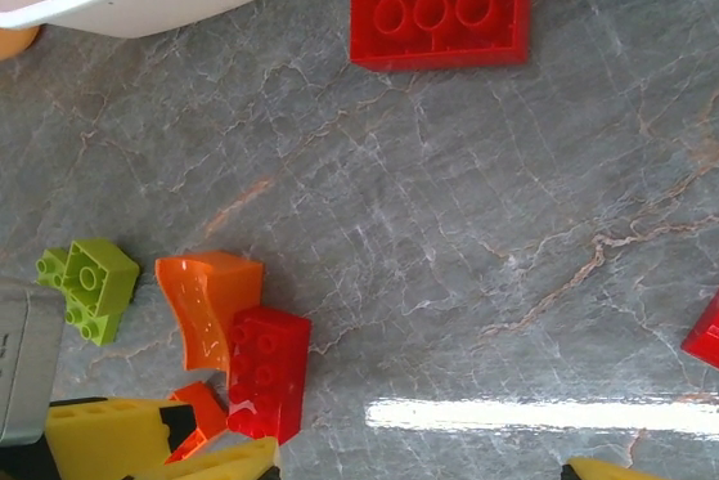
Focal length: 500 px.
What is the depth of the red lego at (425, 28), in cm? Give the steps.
Real span ~ 6.6 cm
Edge pixels: (350, 28), (529, 28)
Span in pixels = 529 - 350 = 179 px
Distance from the camera = focal length * real span / span in pixels = 500 * 6.6 / 179 = 18.4 cm
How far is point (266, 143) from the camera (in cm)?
23.9
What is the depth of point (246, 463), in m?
0.08
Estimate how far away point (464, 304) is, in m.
0.21
